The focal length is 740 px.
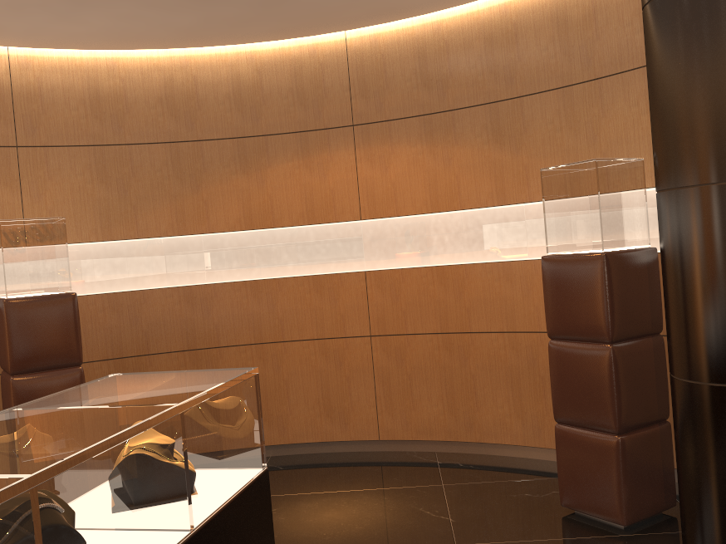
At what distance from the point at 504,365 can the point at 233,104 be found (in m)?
2.94

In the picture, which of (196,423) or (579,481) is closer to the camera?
(196,423)

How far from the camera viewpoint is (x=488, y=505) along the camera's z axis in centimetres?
453

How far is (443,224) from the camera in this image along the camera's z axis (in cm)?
558

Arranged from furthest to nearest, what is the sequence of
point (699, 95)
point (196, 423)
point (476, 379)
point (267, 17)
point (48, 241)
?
point (476, 379) > point (267, 17) > point (48, 241) > point (699, 95) > point (196, 423)

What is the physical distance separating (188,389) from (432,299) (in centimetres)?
349

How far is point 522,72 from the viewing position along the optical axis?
5.17m

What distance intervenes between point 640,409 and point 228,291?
10.7 feet

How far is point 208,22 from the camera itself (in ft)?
16.9

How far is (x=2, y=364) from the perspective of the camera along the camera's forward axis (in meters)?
4.72

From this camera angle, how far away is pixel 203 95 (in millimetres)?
5846

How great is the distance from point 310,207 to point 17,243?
219 cm

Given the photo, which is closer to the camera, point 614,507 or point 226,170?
point 614,507

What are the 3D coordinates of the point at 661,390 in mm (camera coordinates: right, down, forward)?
(1651, 657, 4121)

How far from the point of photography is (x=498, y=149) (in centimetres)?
532

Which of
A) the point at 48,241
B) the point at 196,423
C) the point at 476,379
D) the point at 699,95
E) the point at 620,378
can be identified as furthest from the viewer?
the point at 476,379

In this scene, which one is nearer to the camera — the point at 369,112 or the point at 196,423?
the point at 196,423

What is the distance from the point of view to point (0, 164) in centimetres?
534

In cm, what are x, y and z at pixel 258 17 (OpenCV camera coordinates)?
(-73, -179, 514)

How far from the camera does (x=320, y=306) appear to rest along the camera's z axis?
5.89 metres

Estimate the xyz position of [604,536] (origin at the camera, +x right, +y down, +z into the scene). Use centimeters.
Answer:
(128, 140, 395)

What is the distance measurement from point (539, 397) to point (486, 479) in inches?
28.1

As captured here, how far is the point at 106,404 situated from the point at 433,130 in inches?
153
